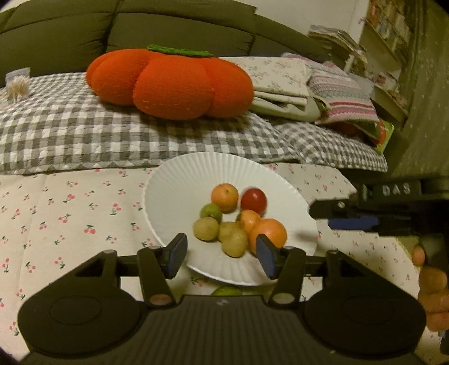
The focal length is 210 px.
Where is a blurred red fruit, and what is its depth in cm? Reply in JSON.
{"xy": [253, 201], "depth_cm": 25.4}
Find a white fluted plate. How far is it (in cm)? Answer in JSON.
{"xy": [180, 180], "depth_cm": 26.5}
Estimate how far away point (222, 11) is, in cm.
63.2
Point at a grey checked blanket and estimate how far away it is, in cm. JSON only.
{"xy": [70, 126], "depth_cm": 25.2}
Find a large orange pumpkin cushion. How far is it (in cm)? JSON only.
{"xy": [168, 81], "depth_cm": 27.5}
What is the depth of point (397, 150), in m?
0.70
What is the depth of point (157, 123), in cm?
32.6
